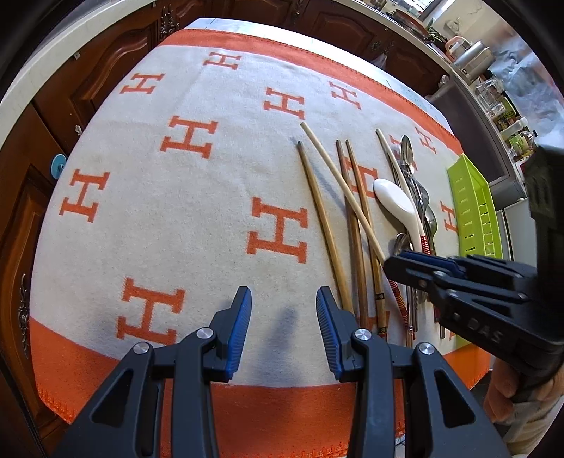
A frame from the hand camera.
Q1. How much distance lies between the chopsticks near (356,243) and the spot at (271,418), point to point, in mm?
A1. About 161 mm apart.

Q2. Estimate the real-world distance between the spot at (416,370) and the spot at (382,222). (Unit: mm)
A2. That's roughly 165 mm.

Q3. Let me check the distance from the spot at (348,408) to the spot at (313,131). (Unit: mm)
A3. 270 mm

